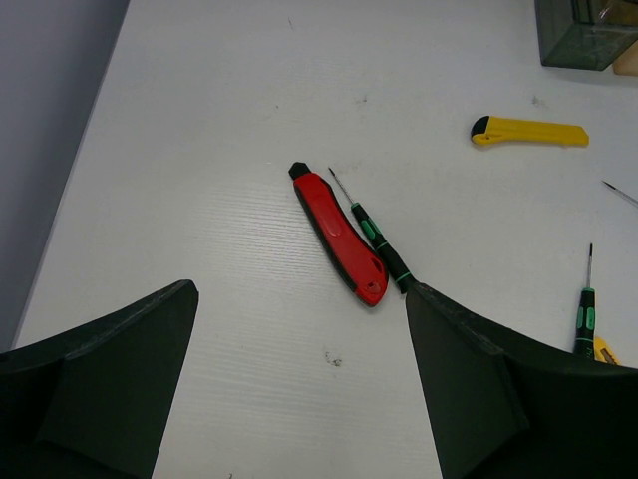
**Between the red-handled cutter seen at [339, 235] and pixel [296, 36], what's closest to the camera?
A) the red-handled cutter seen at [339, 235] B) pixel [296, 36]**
A

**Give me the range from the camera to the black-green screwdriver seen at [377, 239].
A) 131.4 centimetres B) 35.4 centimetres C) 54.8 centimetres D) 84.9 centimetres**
B

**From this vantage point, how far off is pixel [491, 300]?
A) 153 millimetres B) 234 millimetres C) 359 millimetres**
C

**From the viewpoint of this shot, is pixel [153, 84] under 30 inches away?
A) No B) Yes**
B

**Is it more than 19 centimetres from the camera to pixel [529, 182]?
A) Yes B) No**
A

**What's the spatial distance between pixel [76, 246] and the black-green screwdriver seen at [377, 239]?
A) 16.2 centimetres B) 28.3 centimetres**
B

